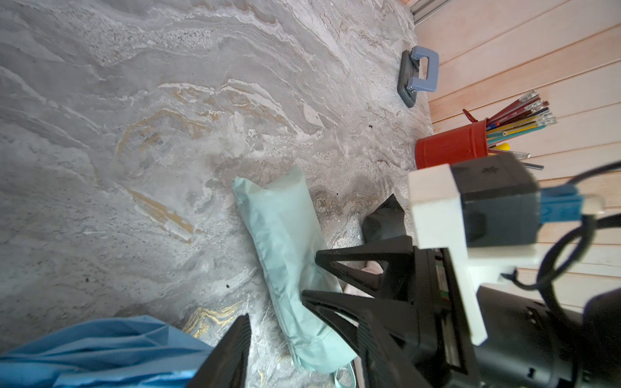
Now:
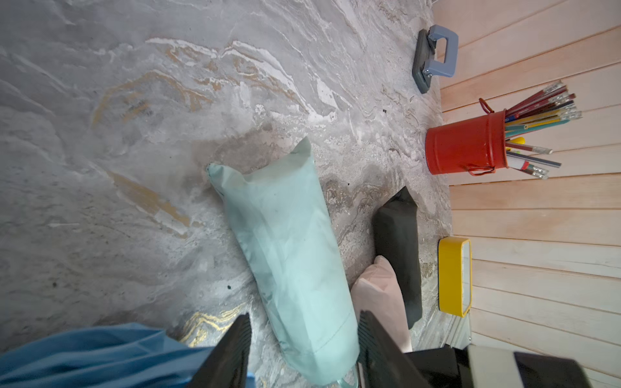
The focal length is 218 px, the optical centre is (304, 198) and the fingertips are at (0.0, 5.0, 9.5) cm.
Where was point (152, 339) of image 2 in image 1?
[159, 332]
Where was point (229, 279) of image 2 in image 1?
[227, 279]
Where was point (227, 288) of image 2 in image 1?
[226, 287]
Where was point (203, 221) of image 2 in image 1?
[204, 228]
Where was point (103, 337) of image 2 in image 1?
[120, 326]
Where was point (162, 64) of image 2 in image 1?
[170, 103]
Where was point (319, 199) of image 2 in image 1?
[310, 207]
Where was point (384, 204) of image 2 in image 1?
[374, 211]
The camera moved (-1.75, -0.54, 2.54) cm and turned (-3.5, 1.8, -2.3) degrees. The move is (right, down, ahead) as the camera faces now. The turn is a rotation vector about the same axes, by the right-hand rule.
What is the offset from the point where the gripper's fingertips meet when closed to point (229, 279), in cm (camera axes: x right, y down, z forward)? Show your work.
Same point in image 1: (227, 279)
Lens distortion: small
Without the rotation = (227, 279) rotated by (3.5, -1.8, 2.3) degrees = (218, 262)
Disparity in y = 262 - 279 = -17 px
Pixels from centre = 262 - 198 = 64 px
Depth = (focal length * move down - pixels from centre * move ahead) / disparity = (218 * (-0.54) - 64 * 2.54) / (-17) = (-117.72 - 162.56) / (-17) = -280.28 / (-17) = 16.5 cm
Right of the camera: about -5.7 cm
Down from the camera: about 5.7 cm
Offset = (right, down, depth) - fingertips = (-5.7, 5.7, 16.5) - (0.0, 5.0, 9.5) = (-5.7, 0.7, 7.0) cm
Between the fingers? no
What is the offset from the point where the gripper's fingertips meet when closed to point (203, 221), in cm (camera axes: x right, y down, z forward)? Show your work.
Same point in image 1: (204, 228)
Lens distortion: small
Without the rotation = (204, 228) rotated by (3.5, -1.8, 2.3) degrees = (195, 211)
Disparity in y = 211 - 221 = -10 px
Pixels from centre = 211 - 198 = 13 px
Depth = (focal length * move down - pixels from centre * move ahead) / disparity = (218 * (-0.54) - 13 * 2.54) / (-10) = (-117.72 - 33.02) / (-10) = -150.74 / (-10) = 15.1 cm
Right of the camera = (x - centre x) * depth / focal length = (203 - 304) * 15.1 / 218 = -7.0 cm
Down from the camera = (y - centre y) * depth / focal length = (221 - 198) * 15.1 / 218 = 1.6 cm
Offset = (right, down, depth) - fingertips = (-7.0, 1.6, 15.1) - (0.0, 5.0, 9.5) = (-7.0, -3.4, 5.6) cm
Between the fingers? no
